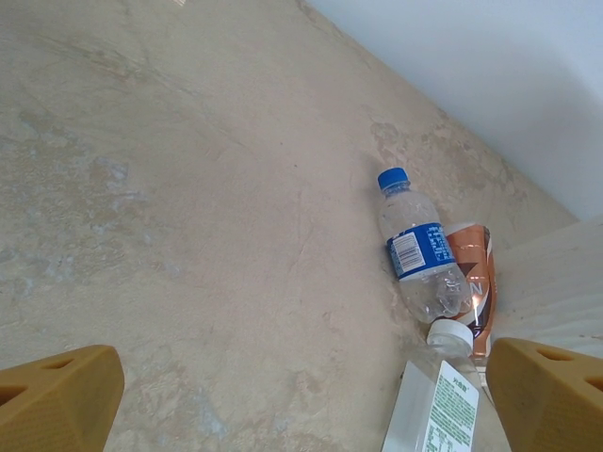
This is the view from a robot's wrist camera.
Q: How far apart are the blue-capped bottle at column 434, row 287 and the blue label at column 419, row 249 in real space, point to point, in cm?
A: 3.8 cm
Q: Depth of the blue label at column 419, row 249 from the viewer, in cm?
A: 34.4 cm
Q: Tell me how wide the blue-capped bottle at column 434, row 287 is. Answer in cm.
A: 5.4 cm
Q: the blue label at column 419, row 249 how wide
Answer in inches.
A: 2.1 in
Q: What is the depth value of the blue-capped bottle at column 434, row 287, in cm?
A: 33.8 cm
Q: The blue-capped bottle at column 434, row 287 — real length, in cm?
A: 15.5 cm
